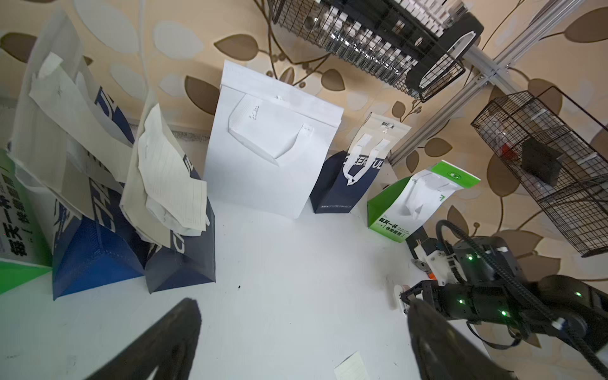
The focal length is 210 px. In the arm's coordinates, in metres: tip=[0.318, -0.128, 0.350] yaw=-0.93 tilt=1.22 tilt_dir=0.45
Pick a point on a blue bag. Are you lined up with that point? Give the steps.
Blue bag: at (95, 250)
Where the gripper would land, going straight down: (203, 361)
Gap right in the image ≈ -0.167 m
Gap up in the image ≈ 0.096 m
Image right, in the arm's axes = (cos(yaw), sin(yaw)) = (cos(-0.93), sin(-0.93)) = (0.598, -0.802)
Image up, in the arm's axes = (-sin(yaw), cos(yaw)) = (0.802, 0.598)
Move = gap right × image right + gap up × image up = -0.167 × (0.598, -0.802) + 0.096 × (0.802, 0.598) = (-0.023, 0.191) m
Goal = tip + move = (0.318, -0.128) + (-0.023, 0.191) = (0.295, 0.063) m
Length of the move = √((-0.023)² + 0.191²) = 0.192 m
Lined up (within 0.02 m)? 0.192 ≥ 0.02, so no
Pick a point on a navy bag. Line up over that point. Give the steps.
Navy bag: at (184, 267)
Where the gripper would land, going straight down: (203, 361)
Gap right in the image ≈ -0.063 m
Gap up in the image ≈ 0.097 m
Image right, in the arm's axes = (cos(yaw), sin(yaw)) = (cos(-0.93), sin(-0.93)) = (0.598, -0.802)
Image up, in the arm's axes = (-sin(yaw), cos(yaw)) = (0.802, 0.598)
Move = gap right × image right + gap up × image up = -0.063 × (0.598, -0.802) + 0.097 × (0.802, 0.598) = (0.040, 0.109) m
Goal = tip + move = (0.318, -0.128) + (0.040, 0.109) = (0.358, -0.019) m
Length of the move = √(0.040² + 0.109²) = 0.116 m
Lined up already (within 0.02 m)? 0.116 ≥ 0.02, so no
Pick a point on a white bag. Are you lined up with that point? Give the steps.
White bag: at (260, 128)
Where the gripper would land, going straight down: (203, 361)
Gap right in the image ≈ -0.012 m (measured in the arm's xy plane; from this camera angle, the point appears right of the landing spot)
Gap up in the image ≈ 0.316 m
Image right, in the arm's axes = (cos(yaw), sin(yaw)) = (cos(-0.93), sin(-0.93)) = (0.598, -0.802)
Image up, in the arm's axes = (-sin(yaw), cos(yaw)) = (0.802, 0.598)
Move = gap right × image right + gap up × image up = -0.012 × (0.598, -0.802) + 0.316 × (0.802, 0.598) = (0.246, 0.199) m
Goal = tip + move = (0.318, -0.128) + (0.246, 0.199) = (0.564, 0.071) m
Length of the move = √(0.246² + 0.199²) = 0.316 m
Lined up (within 0.02 m)? 0.316 ≥ 0.02, so no
